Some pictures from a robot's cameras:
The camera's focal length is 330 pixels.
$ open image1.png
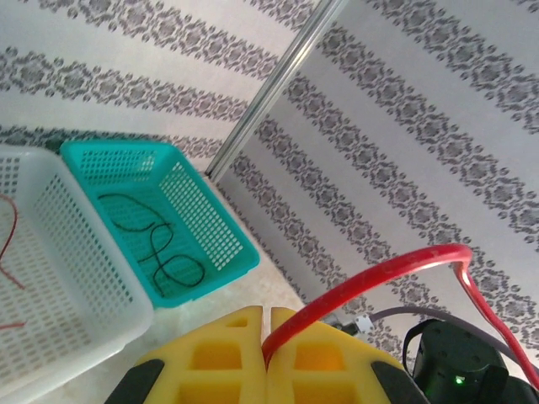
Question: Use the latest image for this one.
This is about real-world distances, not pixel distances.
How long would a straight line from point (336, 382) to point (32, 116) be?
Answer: 64.1 cm.

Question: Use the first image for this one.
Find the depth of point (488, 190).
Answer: 62.5 cm.

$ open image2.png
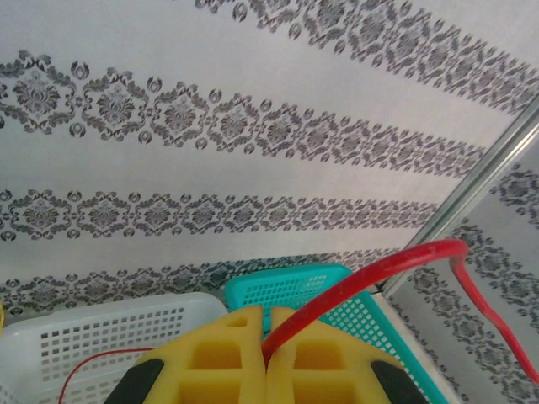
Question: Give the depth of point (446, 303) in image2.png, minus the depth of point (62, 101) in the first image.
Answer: 15.0 cm.

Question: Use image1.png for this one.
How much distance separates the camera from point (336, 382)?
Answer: 5.8 cm.

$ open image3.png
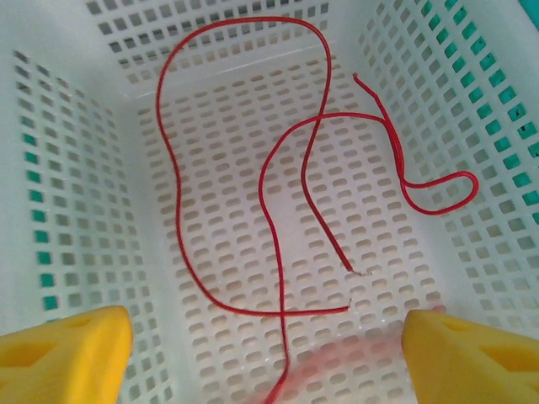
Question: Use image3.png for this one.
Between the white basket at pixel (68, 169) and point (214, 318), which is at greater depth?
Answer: Point (214, 318).

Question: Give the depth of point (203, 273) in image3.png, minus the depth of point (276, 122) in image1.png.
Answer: -64.6 cm.

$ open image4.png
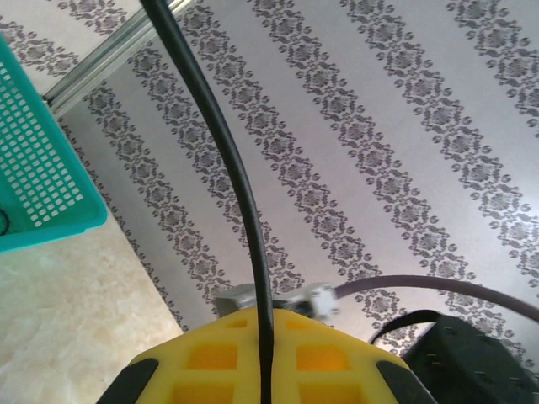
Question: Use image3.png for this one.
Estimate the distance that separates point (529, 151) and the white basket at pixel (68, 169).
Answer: 24.4 cm.

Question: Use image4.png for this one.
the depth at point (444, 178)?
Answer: 58.1 cm.

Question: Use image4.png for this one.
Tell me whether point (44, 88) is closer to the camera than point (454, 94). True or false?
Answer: False.

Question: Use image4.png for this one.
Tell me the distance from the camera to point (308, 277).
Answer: 64.5 cm.

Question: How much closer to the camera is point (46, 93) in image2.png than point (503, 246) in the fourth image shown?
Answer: 30.0 cm.

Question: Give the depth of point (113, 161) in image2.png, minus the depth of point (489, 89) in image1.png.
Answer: -26.9 cm.

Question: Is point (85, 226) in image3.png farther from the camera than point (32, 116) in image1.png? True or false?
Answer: False.

